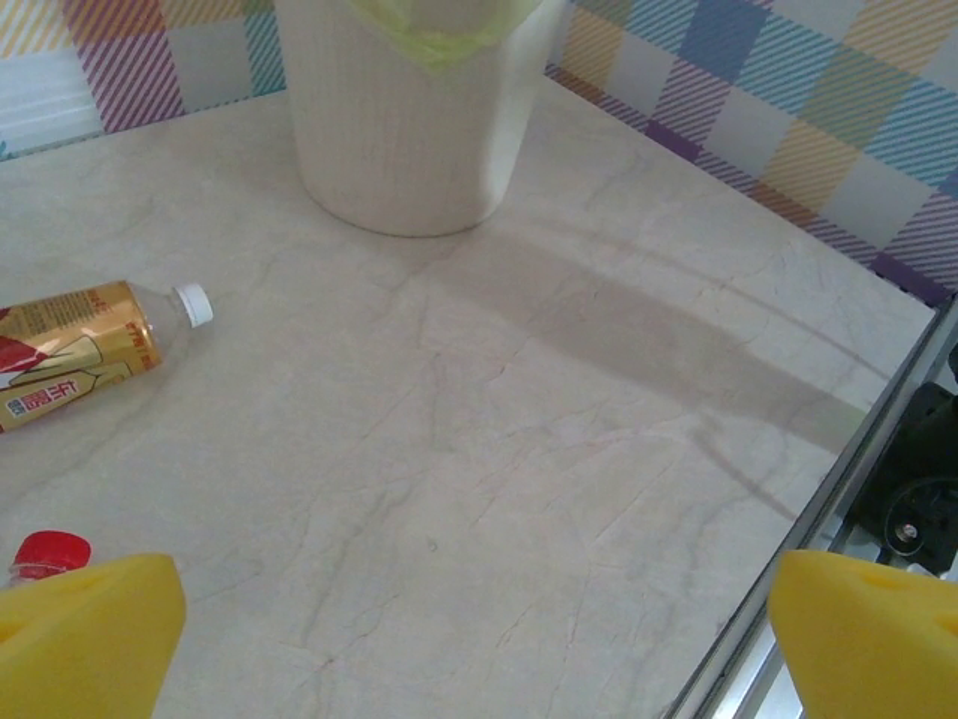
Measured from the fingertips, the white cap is 0.388m away.
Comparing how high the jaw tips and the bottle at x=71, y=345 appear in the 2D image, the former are lower.
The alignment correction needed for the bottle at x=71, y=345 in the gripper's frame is 0.249m left and 0.077m down.
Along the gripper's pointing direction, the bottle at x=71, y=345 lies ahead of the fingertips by 0.263m.
